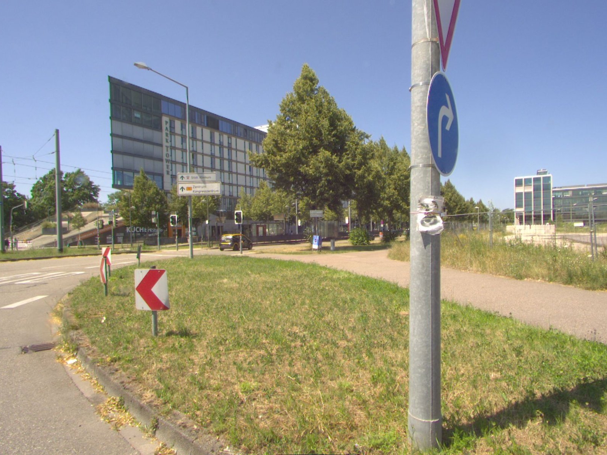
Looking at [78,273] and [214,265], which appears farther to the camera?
[214,265]

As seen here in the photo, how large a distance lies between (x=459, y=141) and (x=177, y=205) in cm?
6475

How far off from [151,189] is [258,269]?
49.0m

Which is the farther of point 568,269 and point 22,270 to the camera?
point 22,270

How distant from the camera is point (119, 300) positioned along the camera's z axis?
7193mm

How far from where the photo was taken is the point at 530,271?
33.4 feet

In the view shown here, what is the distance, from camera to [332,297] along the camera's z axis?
291 inches

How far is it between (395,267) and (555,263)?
599 centimetres

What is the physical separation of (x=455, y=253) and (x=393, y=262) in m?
3.35

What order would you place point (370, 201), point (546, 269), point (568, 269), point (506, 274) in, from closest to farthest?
point (568, 269) < point (546, 269) < point (506, 274) < point (370, 201)

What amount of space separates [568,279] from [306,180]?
74.7ft

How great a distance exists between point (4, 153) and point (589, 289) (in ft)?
131

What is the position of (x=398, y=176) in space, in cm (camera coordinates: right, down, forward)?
(1169, -600, 4553)

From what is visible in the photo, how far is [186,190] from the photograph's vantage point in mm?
21444

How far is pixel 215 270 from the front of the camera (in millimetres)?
14061

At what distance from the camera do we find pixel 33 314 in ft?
23.3

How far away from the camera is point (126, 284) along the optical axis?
9.63m

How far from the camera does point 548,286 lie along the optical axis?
8.91 m

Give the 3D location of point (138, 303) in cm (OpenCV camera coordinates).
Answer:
(-309, 137, 702)

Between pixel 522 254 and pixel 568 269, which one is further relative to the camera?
pixel 522 254

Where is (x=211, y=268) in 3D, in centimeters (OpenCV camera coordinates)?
(-368, 157, 1497)

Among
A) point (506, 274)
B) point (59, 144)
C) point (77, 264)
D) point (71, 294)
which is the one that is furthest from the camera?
point (59, 144)

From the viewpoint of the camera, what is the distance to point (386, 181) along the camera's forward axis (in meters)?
47.1
